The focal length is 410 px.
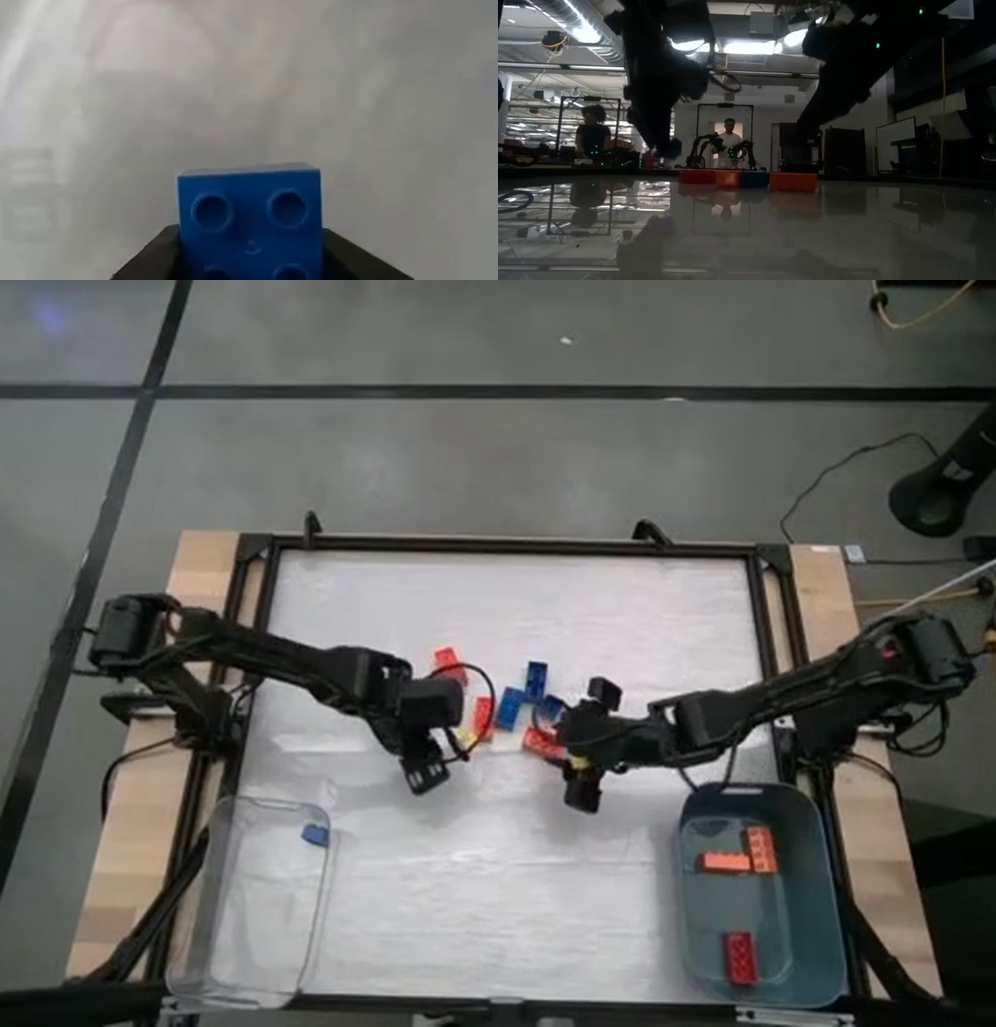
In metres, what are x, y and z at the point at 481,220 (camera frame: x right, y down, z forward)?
(0.103, 0.036, 0.193)

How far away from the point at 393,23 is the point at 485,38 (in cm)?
4.4

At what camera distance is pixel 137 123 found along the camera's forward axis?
14.4 centimetres

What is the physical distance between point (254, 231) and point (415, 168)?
116mm

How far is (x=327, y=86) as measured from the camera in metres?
0.165

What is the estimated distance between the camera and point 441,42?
0.587 feet

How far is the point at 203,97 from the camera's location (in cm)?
15.0

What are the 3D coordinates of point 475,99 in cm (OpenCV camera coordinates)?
(9.4, -1.7, 18.6)

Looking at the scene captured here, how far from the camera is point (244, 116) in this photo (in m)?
0.156

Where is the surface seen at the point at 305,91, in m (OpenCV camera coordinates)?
(0.021, -0.018, 0.162)

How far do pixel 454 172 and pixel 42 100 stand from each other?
169 mm

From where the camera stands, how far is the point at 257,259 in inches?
3.38

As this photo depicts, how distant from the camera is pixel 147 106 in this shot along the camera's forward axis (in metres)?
0.144

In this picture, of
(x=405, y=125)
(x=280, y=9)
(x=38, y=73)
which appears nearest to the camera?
(x=38, y=73)

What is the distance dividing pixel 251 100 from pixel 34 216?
8.9 cm

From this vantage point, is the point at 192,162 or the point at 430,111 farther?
the point at 430,111

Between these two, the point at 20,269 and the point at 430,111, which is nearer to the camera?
the point at 20,269

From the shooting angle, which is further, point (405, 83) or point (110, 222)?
point (405, 83)

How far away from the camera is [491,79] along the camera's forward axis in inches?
7.40

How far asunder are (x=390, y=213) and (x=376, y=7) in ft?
0.272

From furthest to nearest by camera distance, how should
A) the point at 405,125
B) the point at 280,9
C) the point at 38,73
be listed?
the point at 405,125 → the point at 280,9 → the point at 38,73

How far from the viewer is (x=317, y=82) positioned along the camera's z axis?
0.163 metres

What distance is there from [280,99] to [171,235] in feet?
0.263
